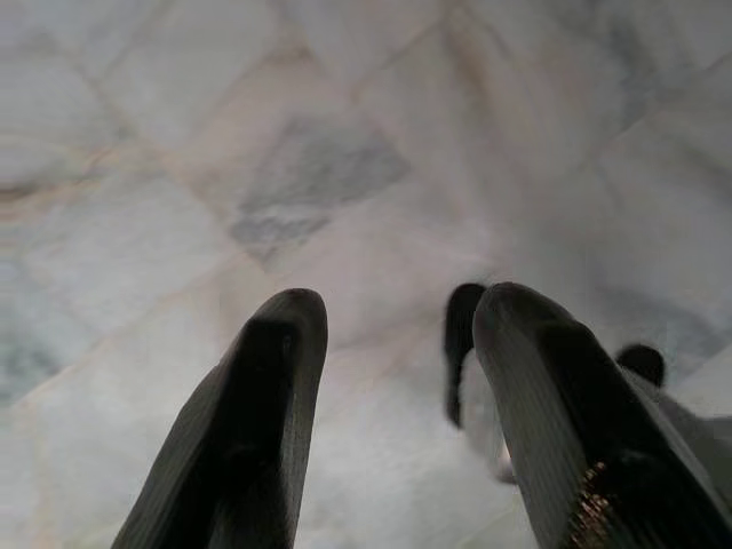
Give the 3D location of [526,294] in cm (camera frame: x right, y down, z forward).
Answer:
(3.2, 0.4, 9.4)

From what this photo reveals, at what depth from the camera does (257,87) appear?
64.8 cm

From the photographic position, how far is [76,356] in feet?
2.142

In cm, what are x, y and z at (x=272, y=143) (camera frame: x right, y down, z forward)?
(-13.6, -18.0, 64.7)

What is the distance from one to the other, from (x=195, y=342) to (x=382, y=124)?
1.318 ft

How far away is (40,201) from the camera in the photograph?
2.151 ft

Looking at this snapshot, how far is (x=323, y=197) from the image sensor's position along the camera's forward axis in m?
0.645

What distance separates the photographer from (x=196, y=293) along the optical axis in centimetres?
64.9

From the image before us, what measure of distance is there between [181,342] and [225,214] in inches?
7.49

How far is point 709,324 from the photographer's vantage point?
25.25 inches

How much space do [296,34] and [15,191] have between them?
458 mm

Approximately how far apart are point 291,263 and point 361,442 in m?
0.267

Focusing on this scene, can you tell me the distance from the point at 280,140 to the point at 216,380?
2.035 ft

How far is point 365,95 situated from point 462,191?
190 millimetres

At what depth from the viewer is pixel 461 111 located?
0.643 m

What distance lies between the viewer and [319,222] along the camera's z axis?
25.42 inches

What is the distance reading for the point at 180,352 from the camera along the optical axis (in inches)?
25.62

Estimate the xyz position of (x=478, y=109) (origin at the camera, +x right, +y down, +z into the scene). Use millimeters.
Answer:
(150, -227, 643)
